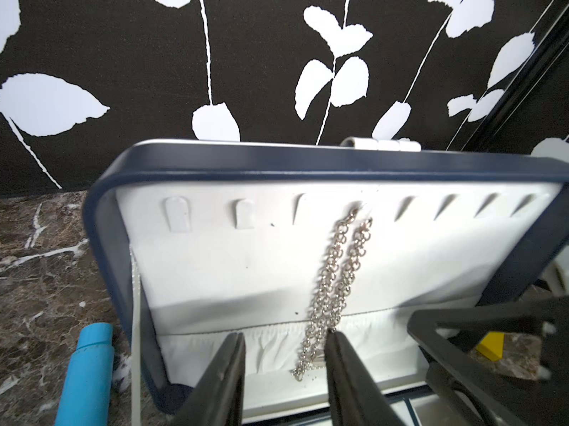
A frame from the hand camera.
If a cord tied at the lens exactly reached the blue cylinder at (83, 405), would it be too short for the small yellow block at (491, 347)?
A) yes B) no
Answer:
A
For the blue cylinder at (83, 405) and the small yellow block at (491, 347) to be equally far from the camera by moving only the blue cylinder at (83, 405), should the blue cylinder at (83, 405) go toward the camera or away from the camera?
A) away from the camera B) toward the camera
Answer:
A
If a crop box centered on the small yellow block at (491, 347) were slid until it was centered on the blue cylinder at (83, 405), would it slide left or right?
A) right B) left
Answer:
B
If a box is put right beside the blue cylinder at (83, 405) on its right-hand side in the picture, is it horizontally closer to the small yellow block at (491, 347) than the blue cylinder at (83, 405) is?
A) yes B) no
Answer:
A
